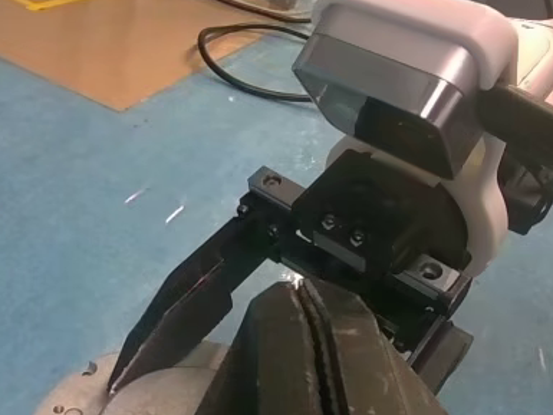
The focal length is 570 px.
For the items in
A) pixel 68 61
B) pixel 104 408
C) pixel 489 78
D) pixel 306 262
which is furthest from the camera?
pixel 68 61

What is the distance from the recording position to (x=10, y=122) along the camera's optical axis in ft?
1.086

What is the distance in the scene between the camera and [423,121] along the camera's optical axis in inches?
4.82

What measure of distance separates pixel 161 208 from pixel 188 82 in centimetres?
18.1

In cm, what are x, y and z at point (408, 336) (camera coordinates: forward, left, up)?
(16.6, -3.9, -3.8)

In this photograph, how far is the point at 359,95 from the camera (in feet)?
0.420

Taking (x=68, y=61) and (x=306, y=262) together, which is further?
(x=68, y=61)

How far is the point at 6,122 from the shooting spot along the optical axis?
330mm

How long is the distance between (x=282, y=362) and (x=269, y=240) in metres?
0.120

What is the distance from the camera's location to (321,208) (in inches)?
6.69

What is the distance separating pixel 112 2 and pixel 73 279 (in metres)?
0.408

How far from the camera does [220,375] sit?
0.073m

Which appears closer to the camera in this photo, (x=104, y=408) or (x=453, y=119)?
(x=453, y=119)

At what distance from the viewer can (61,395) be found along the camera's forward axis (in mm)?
153

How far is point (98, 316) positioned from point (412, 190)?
140mm

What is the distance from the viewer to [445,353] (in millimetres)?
157

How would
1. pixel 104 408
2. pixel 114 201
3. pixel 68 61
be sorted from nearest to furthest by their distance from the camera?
1. pixel 104 408
2. pixel 114 201
3. pixel 68 61

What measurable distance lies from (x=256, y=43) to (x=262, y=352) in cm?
55.8

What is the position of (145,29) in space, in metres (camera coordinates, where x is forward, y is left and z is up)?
(0.530, 0.122, 0.166)

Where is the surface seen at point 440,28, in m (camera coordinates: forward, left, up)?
(0.122, -0.034, 0.037)

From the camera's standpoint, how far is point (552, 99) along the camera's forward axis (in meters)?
0.206

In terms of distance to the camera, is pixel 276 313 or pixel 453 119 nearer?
pixel 276 313

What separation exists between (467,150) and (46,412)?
12.9cm
